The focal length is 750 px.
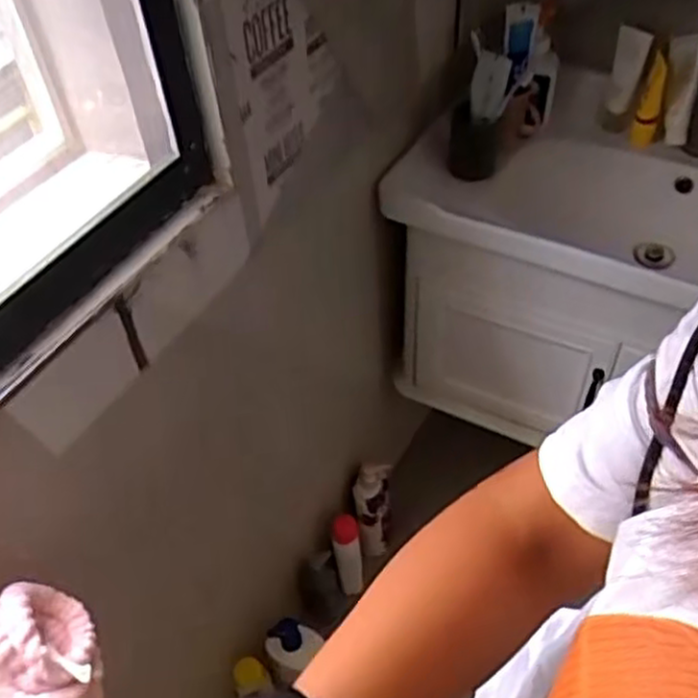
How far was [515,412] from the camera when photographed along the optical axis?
134.4cm

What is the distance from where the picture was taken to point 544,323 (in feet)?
3.890

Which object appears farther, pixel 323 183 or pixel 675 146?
pixel 675 146

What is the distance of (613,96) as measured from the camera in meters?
1.309

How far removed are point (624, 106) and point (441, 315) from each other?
46.9 centimetres

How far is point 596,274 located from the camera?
3.511ft

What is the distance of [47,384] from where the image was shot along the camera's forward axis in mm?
695

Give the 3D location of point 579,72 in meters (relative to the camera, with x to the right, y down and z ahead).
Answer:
(0.395, -0.472, 1.298)

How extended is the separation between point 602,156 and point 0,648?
3.664 ft

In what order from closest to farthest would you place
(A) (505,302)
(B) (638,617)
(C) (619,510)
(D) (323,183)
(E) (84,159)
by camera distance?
(B) (638,617)
(C) (619,510)
(E) (84,159)
(D) (323,183)
(A) (505,302)

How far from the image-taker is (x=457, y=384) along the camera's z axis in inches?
54.50

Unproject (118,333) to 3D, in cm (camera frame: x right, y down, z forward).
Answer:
(-22.8, -1.5, 75.2)

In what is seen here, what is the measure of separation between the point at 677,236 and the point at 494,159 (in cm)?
33.2

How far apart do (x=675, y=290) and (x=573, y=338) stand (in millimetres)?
176

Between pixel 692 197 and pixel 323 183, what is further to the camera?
pixel 692 197

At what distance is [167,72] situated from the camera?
0.773 metres

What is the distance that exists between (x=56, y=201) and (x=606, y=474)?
0.779 meters

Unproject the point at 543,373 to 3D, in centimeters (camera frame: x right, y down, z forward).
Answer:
(32.8, 4.1, 125.7)

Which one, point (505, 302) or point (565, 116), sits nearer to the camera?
point (505, 302)

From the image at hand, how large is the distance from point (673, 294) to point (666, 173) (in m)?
0.304

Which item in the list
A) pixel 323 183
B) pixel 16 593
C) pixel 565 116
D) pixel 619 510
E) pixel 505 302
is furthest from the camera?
pixel 565 116

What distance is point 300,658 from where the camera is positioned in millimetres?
1219

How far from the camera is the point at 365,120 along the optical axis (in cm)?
108.9
